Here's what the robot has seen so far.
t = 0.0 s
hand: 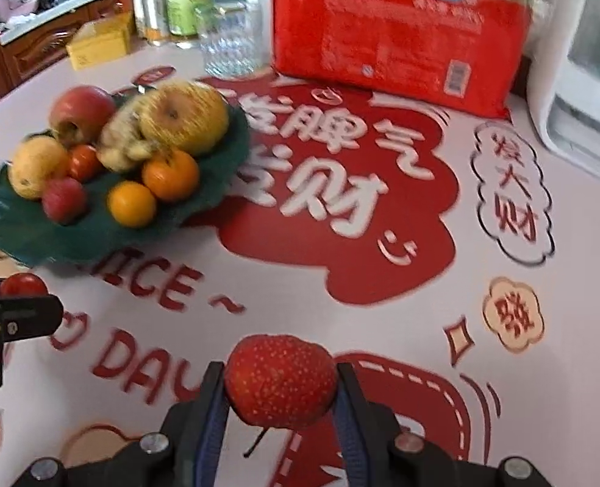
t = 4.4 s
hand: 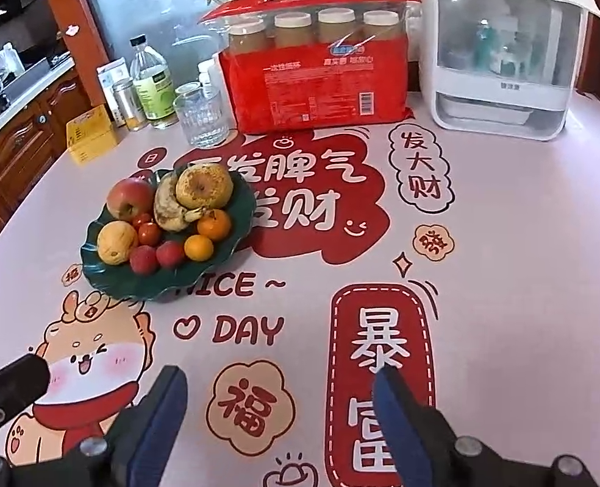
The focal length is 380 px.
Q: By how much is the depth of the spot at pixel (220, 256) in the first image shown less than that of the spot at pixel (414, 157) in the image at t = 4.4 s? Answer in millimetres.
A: 287 millimetres
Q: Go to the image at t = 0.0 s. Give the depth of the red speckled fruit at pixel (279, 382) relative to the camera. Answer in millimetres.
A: 94 millimetres
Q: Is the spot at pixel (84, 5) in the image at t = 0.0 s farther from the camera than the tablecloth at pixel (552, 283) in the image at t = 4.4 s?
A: yes
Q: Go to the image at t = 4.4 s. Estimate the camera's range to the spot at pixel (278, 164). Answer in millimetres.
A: 546 millimetres
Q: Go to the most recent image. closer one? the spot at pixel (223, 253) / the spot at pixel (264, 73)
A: the spot at pixel (223, 253)
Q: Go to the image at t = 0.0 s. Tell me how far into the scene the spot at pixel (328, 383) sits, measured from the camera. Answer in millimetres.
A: 100 millimetres
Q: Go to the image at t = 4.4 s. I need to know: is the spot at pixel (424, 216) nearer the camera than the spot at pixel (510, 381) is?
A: no
